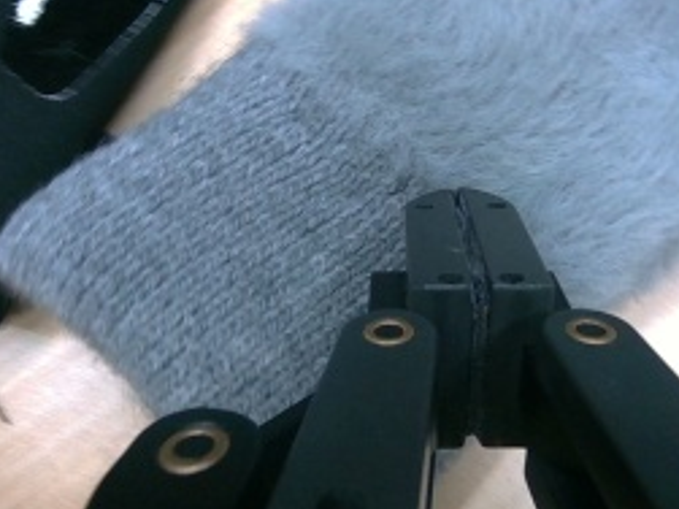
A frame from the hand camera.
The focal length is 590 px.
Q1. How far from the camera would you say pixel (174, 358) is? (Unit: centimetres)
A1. It's 11.0cm away.

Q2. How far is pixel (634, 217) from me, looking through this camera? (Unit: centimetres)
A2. It's about 11.5cm away.

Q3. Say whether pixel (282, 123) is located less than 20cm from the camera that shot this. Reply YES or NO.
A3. YES

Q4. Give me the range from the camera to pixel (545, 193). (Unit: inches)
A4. About 4.7in from the camera.

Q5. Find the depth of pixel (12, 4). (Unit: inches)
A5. Approximately 5.4in.

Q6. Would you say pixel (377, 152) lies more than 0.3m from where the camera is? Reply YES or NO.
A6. NO

